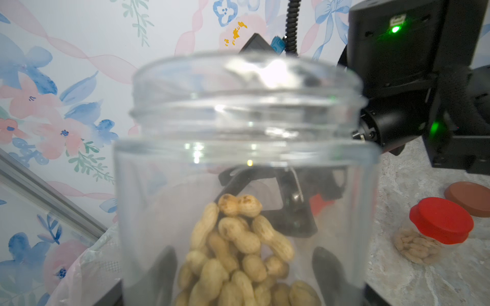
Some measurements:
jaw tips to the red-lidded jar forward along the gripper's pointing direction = 5.4 inches
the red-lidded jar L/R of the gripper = right
